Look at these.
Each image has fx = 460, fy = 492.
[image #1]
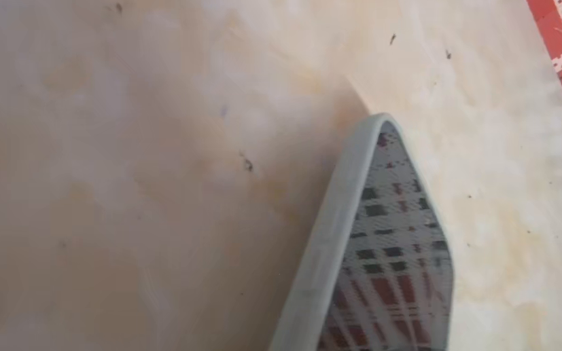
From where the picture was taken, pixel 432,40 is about 210 millimeters away.
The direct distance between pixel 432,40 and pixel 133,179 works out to 160 millimeters.
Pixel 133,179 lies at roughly 102 millimeters from the camera.
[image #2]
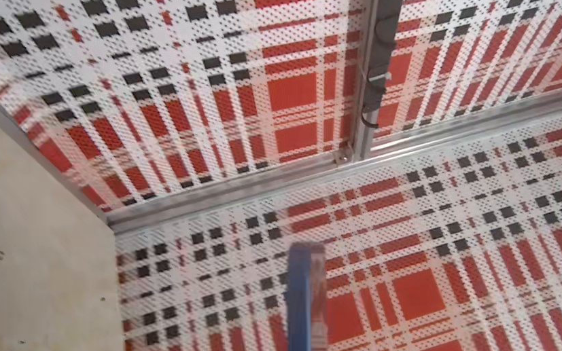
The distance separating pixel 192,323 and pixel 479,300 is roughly 478 millimeters.
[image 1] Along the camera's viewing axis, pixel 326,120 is 150 millimeters out.
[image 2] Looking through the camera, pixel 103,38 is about 534 millimeters away.
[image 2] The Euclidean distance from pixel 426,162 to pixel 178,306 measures 509 millimeters.
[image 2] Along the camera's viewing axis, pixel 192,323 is 761 millimeters out.
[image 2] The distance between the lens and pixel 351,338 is 732 millimeters.
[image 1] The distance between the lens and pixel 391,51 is 184 millimeters.
